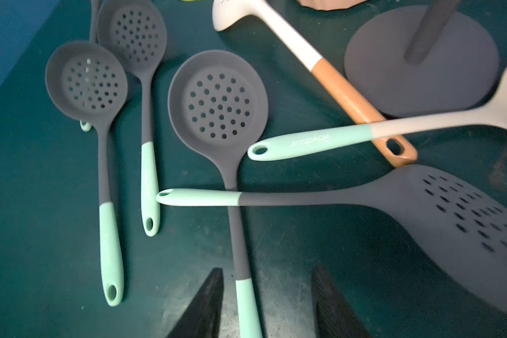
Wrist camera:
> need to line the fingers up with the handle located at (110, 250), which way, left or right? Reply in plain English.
Going by the photo, left.
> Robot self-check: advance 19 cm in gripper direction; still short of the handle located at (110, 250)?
No
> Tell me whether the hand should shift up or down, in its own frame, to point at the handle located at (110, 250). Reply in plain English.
It's down in the gripper's frame.
